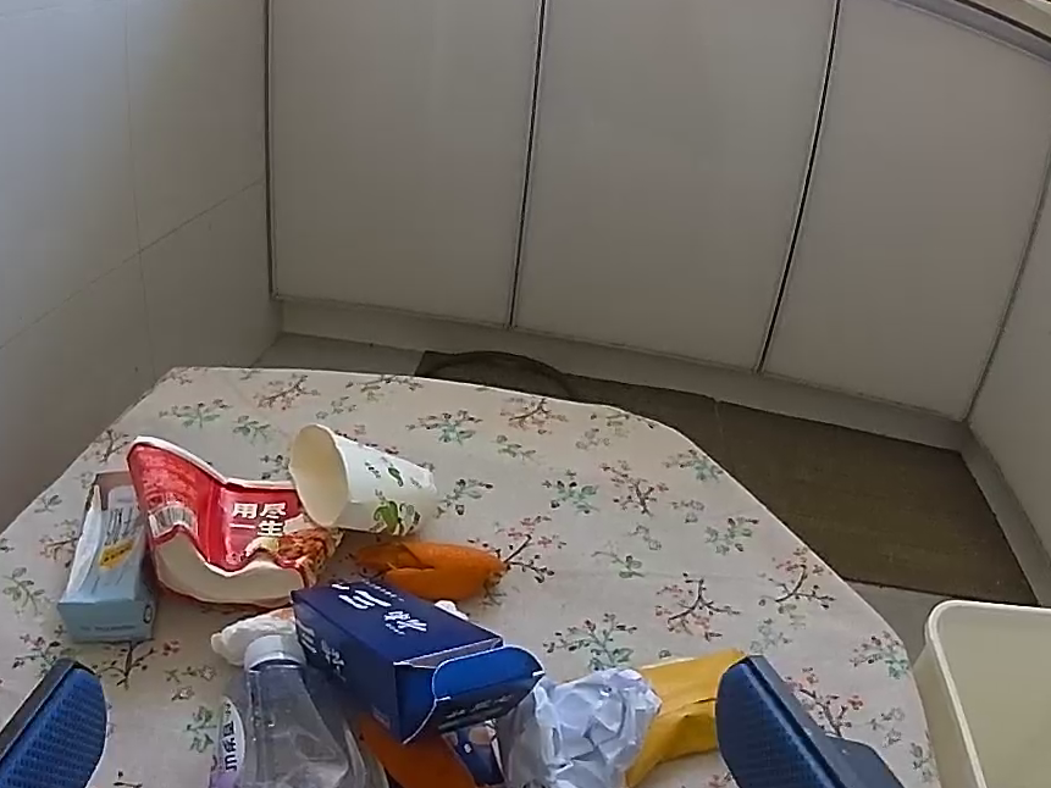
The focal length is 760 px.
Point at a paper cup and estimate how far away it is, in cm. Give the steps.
Position in the image: (357, 486)
Edges: (289, 462), (427, 518)
Apparent size = sqrt((427 - 289)**2 + (518 - 462)**2) = 149 px
Physical size ~ 9.2 cm
Depth = focal length * physical size / apparent size = 760 * 9.2 / 149 = 46.9 cm
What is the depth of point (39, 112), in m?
0.588
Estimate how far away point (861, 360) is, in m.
1.039
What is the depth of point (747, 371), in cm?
111.5
